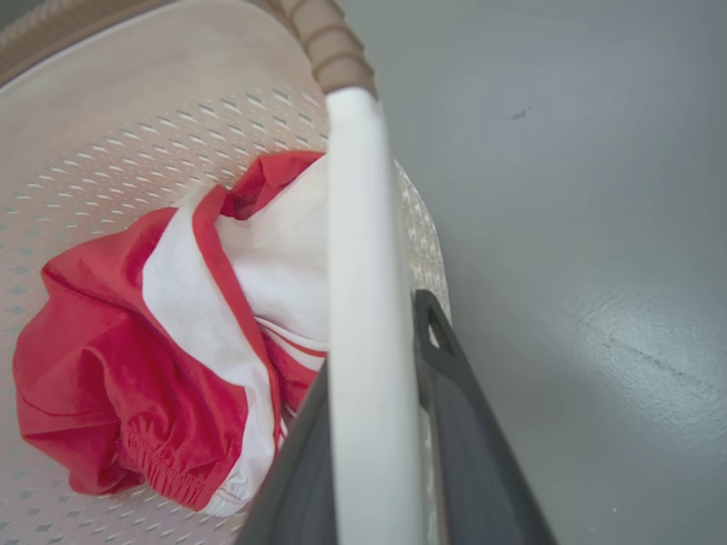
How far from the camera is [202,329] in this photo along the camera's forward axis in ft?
0.63

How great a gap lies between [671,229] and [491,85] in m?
0.12

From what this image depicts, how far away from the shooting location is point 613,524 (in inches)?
6.69

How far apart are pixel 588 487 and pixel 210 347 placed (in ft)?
0.66

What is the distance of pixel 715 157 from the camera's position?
6.52 inches

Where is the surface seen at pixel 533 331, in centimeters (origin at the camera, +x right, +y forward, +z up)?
(9.1, 19.2, -3.2)

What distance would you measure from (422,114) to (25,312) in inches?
10.49

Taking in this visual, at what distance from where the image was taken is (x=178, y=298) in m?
0.19

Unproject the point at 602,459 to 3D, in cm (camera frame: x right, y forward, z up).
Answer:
(11.9, 17.5, -9.3)

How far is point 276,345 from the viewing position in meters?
0.20

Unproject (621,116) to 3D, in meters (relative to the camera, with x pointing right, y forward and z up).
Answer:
(0.135, 0.183, 0.081)

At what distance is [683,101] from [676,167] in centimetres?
3.4

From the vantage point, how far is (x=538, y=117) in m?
0.20

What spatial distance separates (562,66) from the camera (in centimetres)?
19.5

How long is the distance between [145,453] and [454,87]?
0.832ft

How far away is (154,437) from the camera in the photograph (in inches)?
7.12

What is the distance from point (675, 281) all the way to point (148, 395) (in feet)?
0.87

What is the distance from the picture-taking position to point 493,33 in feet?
0.68
